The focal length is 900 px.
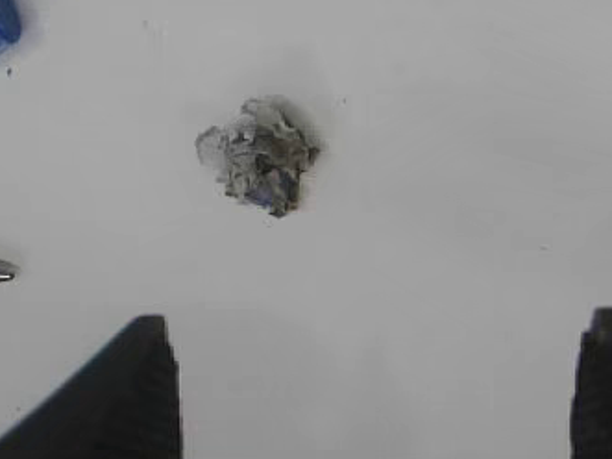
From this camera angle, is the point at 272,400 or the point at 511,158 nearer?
the point at 511,158

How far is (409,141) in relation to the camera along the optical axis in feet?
1.072

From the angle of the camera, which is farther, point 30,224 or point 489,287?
point 30,224

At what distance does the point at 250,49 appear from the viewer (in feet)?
1.088

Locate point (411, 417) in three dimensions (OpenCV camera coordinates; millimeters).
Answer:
(40, 71, 349)

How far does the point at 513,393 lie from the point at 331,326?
7.2cm

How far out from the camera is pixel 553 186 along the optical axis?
12.57 inches

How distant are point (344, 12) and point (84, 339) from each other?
0.164 m

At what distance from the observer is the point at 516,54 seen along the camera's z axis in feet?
1.024

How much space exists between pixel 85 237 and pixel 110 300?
26 millimetres

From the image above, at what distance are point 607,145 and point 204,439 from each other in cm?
19.1

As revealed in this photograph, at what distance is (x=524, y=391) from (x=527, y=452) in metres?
0.024

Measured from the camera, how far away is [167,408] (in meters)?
0.116

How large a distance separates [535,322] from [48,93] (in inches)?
7.94

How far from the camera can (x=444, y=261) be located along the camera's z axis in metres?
0.334

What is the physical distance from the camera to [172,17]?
13.20 inches

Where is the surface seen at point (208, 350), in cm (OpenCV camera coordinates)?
(-3.7, 4.6, 36.0)

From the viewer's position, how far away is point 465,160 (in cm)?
32.4

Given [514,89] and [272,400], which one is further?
[272,400]

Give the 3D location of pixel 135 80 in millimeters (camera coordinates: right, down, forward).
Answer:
(-64, -56, 343)

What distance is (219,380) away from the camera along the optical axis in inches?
14.26
